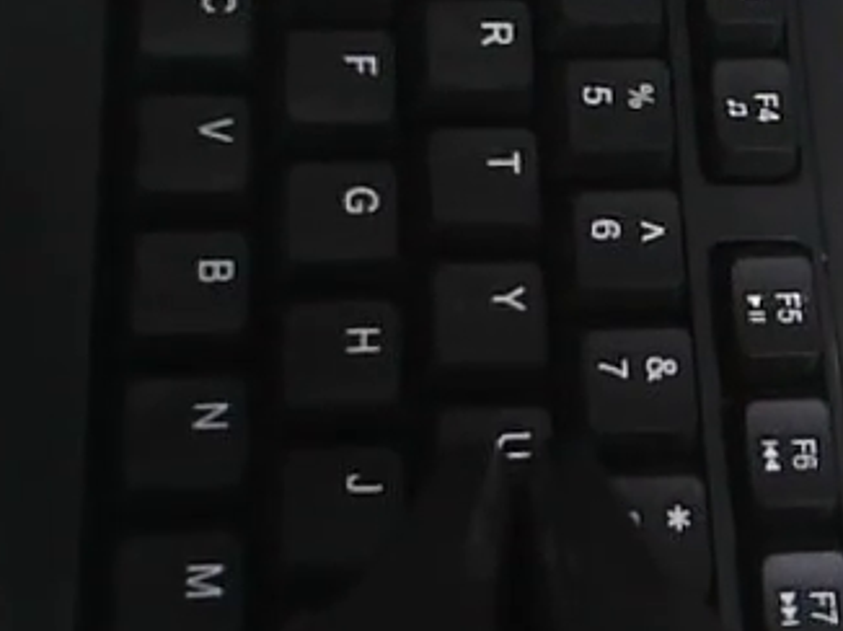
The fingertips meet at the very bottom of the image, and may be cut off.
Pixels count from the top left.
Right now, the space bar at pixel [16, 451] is 3 inches from the gripper tips.
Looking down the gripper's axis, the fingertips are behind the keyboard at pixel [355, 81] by 3 inches.
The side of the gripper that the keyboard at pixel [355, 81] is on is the left.
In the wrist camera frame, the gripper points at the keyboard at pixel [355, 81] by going up.
